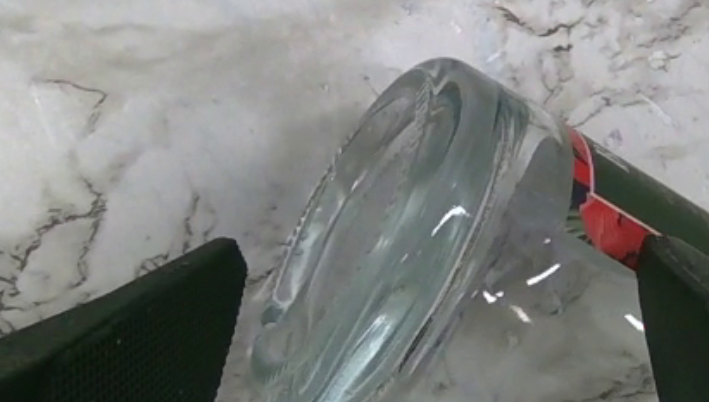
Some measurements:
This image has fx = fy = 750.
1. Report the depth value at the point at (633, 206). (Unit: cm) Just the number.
15.8
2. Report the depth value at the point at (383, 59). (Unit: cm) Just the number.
22.3
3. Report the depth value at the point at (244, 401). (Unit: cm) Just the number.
22.0
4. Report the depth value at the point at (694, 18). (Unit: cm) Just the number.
24.9
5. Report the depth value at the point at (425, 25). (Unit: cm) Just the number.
22.5
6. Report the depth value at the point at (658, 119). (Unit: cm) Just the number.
24.7
